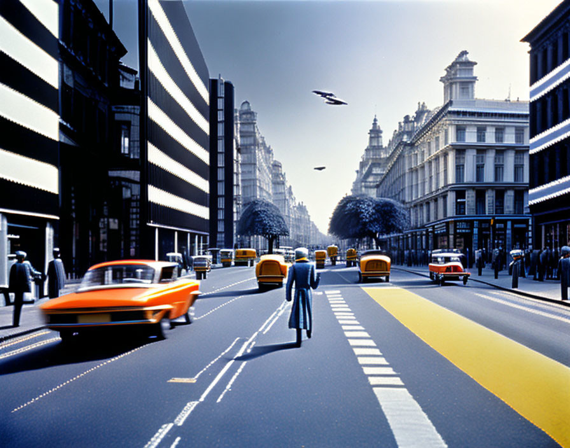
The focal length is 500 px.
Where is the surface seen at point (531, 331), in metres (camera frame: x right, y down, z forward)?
(5.07, 2.22, 10.33)

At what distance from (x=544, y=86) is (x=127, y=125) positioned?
28.3 metres

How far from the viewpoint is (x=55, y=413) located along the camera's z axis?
5.16 metres

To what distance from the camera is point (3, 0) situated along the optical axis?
16.9 meters

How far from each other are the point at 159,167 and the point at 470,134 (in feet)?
105

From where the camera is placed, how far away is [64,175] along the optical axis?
27312 mm

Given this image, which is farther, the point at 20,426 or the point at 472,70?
the point at 472,70

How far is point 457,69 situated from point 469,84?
2.17m

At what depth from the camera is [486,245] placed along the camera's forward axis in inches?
1977

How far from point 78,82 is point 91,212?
26.1 feet

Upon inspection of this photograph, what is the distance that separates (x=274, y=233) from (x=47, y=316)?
2752 inches

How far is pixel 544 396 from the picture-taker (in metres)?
5.78

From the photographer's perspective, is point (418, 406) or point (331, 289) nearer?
point (418, 406)

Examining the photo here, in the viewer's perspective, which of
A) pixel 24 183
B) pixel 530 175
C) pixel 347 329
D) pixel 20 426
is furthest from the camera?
pixel 530 175

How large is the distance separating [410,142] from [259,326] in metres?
63.6

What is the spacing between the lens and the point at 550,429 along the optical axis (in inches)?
184

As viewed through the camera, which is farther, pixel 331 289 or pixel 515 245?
pixel 515 245

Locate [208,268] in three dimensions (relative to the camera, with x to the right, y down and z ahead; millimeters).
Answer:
(-5205, 3002, 34125)

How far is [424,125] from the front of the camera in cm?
6169

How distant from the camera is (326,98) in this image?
8.70 meters

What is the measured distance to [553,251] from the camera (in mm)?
28016

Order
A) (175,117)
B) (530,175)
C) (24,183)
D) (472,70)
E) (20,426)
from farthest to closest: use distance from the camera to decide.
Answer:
(472,70), (175,117), (530,175), (24,183), (20,426)

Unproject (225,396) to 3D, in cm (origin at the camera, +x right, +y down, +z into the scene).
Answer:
(-68, 197, 575)
